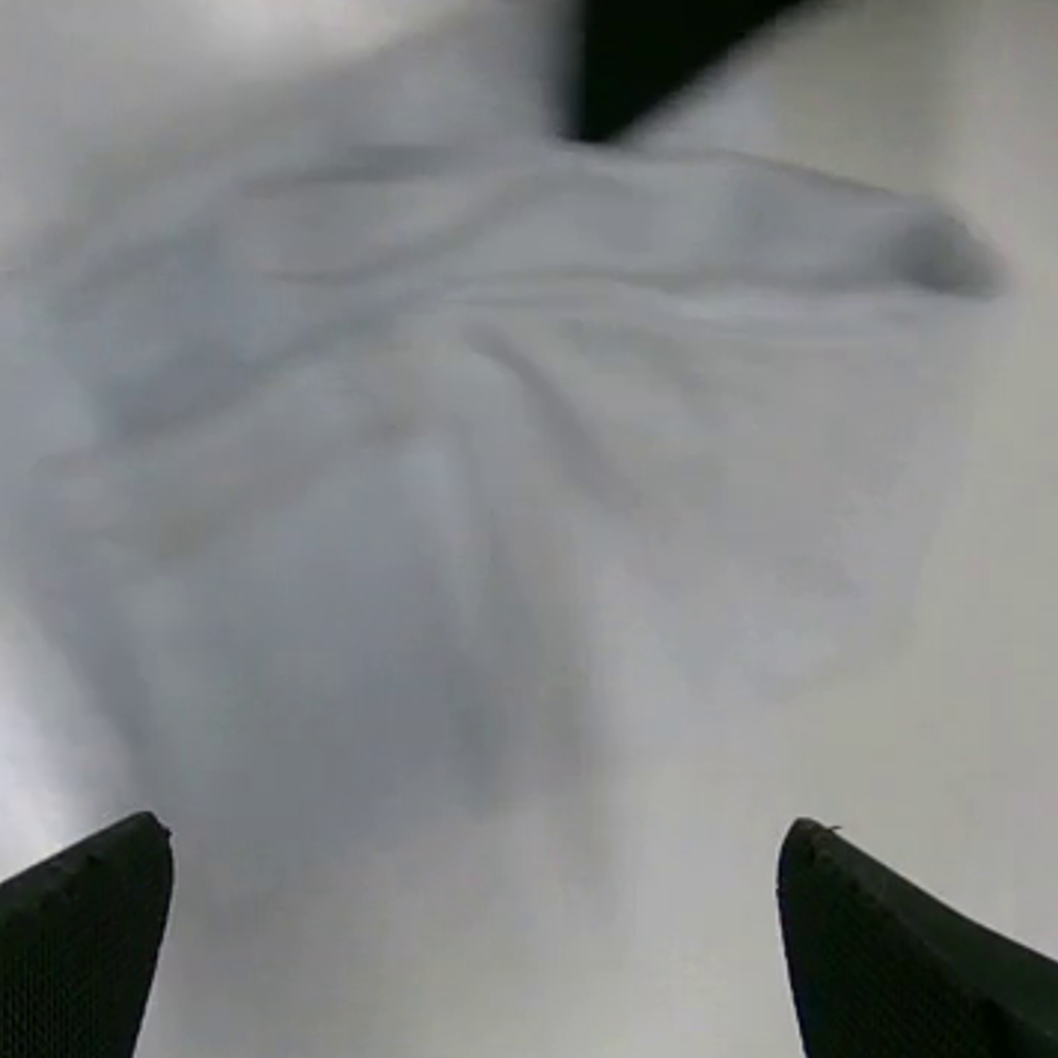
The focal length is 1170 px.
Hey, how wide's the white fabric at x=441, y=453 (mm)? 220
